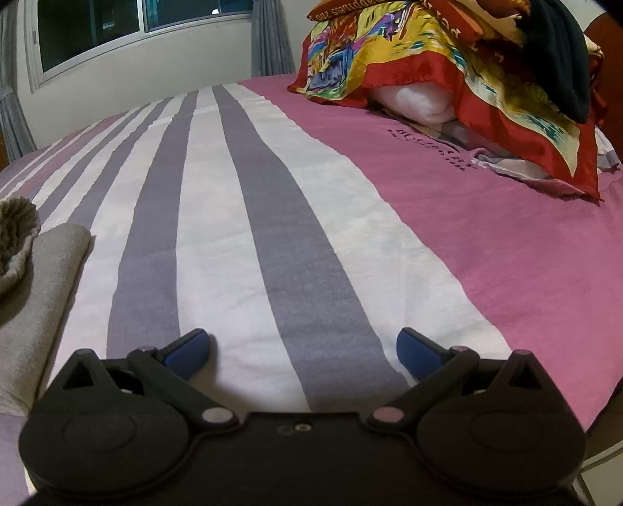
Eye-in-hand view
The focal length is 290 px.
Of the two, the surface at x=512, y=77 and the surface at x=218, y=43, which is closest to the camera? Tell me briefly.
Answer: Looks like the surface at x=512, y=77.
Which is closer to where the photo was taken from, the surface at x=500, y=272 or the surface at x=301, y=408? Answer in a sentence.
Answer: Pretty sure it's the surface at x=301, y=408.
Is the surface at x=400, y=368 further back in the scene than the surface at x=147, y=69? True or false?
Answer: False.
The surface at x=278, y=34 — depth? Answer in a sentence.
Answer: The depth is 145.0 centimetres.
Between the surface at x=301, y=408 and the surface at x=278, y=34, what's the distance? Tell me briefly.
Answer: Approximately 207.3 centimetres.
